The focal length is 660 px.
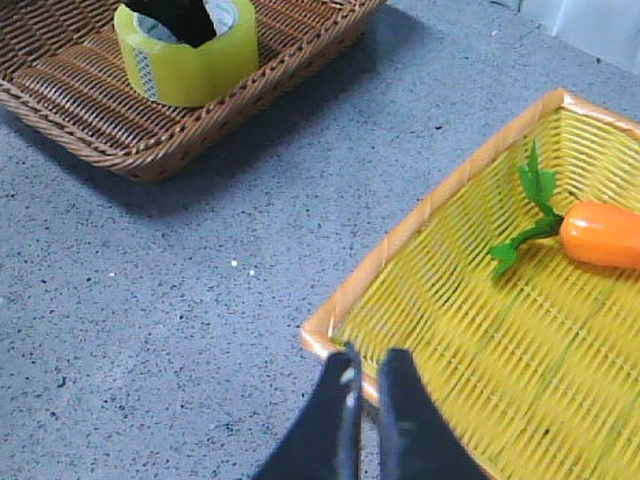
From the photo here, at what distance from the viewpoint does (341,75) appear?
59.6 centimetres

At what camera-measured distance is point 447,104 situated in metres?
0.573

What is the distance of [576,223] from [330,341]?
192 mm

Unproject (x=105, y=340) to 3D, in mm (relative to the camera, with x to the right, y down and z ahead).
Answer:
(-132, 62, 425)

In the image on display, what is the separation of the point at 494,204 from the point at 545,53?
24.7 cm

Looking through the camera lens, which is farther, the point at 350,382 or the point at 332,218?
the point at 332,218

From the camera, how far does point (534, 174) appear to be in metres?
0.450

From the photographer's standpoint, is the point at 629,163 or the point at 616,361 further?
the point at 629,163

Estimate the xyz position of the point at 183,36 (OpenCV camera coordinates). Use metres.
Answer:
(-0.097, -0.145, 0.479)

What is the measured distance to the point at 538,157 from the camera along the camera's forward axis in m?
0.471

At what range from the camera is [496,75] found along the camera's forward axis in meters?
0.598

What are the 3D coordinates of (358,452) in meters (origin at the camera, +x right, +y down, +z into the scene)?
(0.005, 0.029, 0.092)

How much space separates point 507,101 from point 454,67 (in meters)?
0.064

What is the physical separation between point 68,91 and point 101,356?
0.246 meters

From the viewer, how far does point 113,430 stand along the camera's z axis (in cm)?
38.9

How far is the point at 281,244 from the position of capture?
47.3cm

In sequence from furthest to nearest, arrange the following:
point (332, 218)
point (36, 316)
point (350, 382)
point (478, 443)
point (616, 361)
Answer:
point (332, 218), point (36, 316), point (616, 361), point (478, 443), point (350, 382)

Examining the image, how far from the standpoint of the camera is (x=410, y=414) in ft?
0.293

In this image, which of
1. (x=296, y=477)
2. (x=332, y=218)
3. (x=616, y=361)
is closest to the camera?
(x=296, y=477)

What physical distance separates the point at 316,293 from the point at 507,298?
0.126m

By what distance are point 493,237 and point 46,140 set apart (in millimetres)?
352

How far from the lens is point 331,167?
1.713 ft
